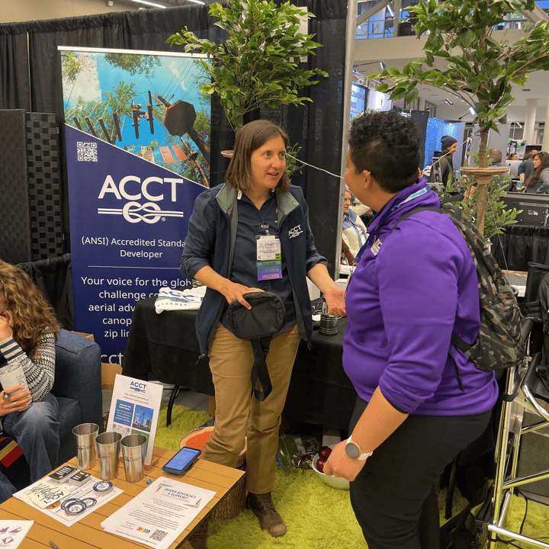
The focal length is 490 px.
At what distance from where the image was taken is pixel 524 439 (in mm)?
2266

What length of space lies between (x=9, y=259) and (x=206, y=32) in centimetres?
214

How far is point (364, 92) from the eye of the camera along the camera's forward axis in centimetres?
525

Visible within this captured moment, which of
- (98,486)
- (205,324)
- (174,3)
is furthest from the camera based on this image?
(174,3)

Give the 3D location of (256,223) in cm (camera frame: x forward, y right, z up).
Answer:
(175, -6, 18)

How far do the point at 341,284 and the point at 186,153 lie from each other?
1.23 metres

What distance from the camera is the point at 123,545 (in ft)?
4.07

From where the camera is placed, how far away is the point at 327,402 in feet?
7.14

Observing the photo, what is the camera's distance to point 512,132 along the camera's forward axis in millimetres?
21172

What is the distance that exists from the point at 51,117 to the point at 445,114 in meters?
18.8

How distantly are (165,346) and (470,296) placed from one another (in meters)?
1.82

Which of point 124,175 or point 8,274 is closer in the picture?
point 8,274

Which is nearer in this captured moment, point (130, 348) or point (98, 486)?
point (98, 486)

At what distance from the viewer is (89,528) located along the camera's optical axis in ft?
4.26

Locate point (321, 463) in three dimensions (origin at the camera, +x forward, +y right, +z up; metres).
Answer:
(2.25, 0.22, -0.87)

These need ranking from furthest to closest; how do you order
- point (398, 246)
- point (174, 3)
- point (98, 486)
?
point (174, 3)
point (98, 486)
point (398, 246)

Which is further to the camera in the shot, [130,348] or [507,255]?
[507,255]

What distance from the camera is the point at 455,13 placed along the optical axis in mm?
1794

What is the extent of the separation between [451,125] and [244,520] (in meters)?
10.4

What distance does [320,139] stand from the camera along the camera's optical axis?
306cm

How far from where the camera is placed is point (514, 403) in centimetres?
213

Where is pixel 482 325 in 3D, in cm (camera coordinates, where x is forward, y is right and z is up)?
(106, 45, -11)

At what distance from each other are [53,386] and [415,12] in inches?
86.1
